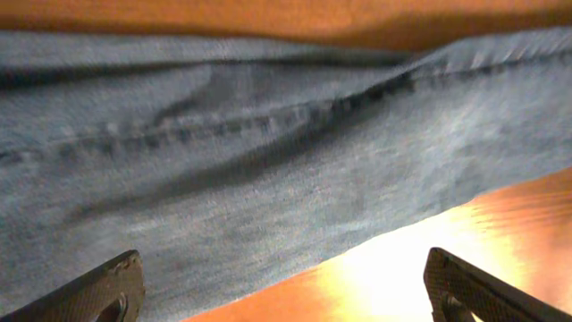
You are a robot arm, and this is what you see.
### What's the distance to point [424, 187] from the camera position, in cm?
Roughly 25.3 cm.

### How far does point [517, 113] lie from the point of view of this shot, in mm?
Roughly 264 mm.

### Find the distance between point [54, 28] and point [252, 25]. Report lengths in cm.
Roughly 11.4 cm.

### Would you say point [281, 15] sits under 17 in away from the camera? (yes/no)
Yes.

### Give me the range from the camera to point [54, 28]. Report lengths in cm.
Roughly 16.4 cm.

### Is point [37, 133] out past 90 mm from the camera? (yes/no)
Yes.

